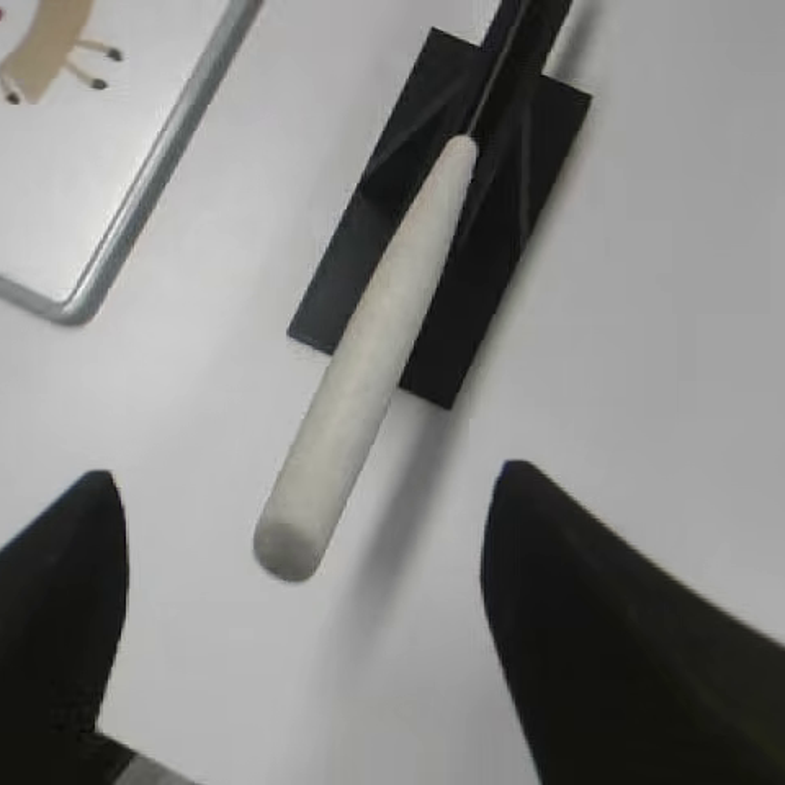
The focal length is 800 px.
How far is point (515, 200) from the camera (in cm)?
30.5
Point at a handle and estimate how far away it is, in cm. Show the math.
Location: (324, 462)
Opposite edges: (275, 573), (468, 138)
Size in the image = sqrt((468 - 275)^2 + (573 - 138)^2) = 476 px
Actual size ≈ 13.1 cm
Distance from the camera = focal length * actual size / size in the image = 800 * 13.1 / 476 = 22.0 cm
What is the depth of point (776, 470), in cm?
34.6
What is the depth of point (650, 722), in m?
0.07
